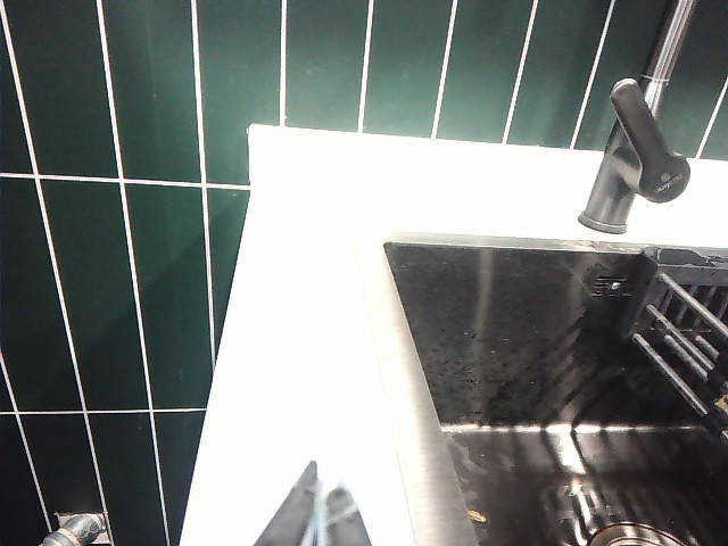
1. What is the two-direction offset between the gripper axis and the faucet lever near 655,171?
0.235 meters to the right, then 0.052 meters down
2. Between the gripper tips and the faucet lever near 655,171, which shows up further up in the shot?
the faucet lever near 655,171
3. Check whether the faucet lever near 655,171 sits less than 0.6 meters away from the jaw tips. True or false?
true
